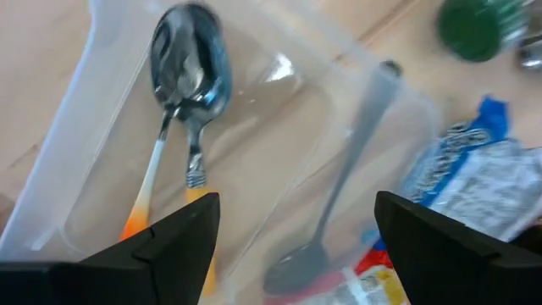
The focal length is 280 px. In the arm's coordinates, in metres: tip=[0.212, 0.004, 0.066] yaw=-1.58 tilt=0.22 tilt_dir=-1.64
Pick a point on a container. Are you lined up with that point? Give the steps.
Container: at (277, 136)
Spot straight below the gripper: (263, 142)
Error right in the picture ≈ 0.010 m
Error up in the picture ≈ 0.003 m
Picture right, in the arm's axes = (cos(yaw), sin(yaw)) = (cos(-1.58), sin(-1.58)) = (-0.009, -1.000)
Picture up, in the arm's axes = (-sin(yaw), cos(yaw)) = (1.000, -0.009)
Move = error right * picture right + error up * picture up = 0.010 * (-0.009, -1.000) + 0.003 * (1.000, -0.009) = (0.003, -0.010) m
Goal = tip + move = (0.212, 0.004) + (0.003, -0.010) = (0.215, -0.006) m
Length of the move = sqrt(0.003^2 + (-0.010)^2) = 0.010 m
Lined up (within 0.02 m)? 0.010 < 0.02, so yes
